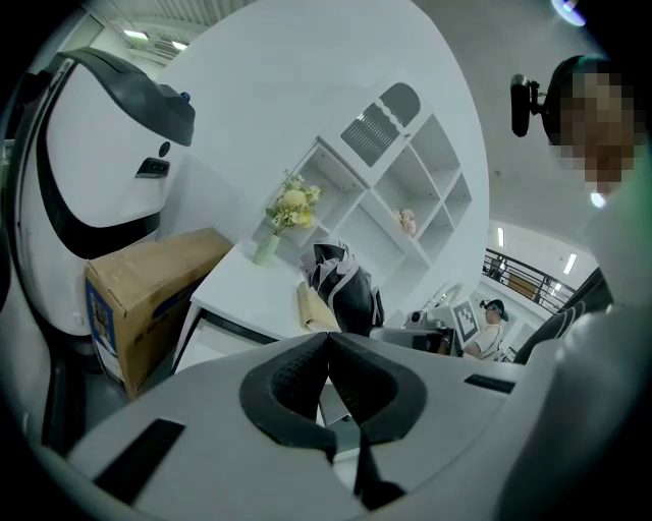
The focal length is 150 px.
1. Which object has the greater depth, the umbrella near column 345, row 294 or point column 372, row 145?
Point column 372, row 145.
